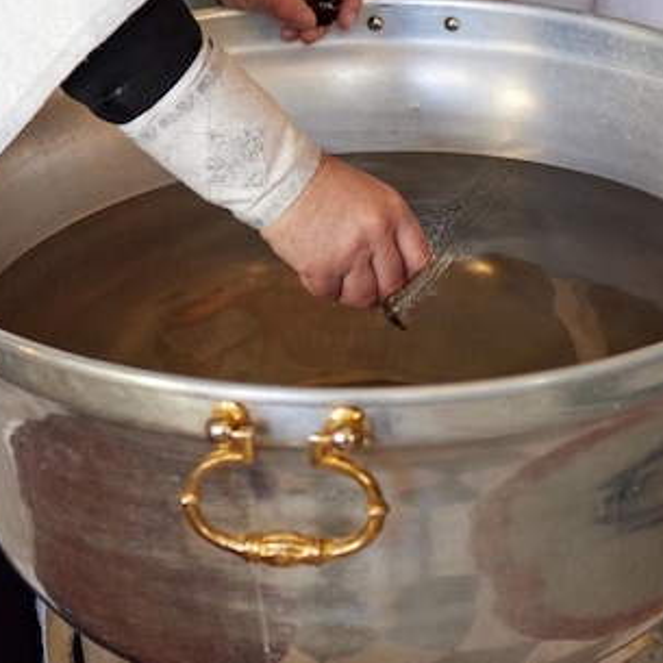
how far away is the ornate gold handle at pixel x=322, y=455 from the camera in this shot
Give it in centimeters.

Close to 168.0cm.

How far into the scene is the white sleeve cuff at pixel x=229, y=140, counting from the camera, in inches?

About 72.9in from the camera.

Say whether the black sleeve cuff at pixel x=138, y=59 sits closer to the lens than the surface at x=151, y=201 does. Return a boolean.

true

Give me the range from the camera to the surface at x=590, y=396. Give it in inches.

66.7in.

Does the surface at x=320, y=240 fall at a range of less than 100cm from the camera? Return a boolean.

false

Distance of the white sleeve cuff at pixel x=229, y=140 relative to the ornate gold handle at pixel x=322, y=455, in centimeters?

Roughly 25.8cm.

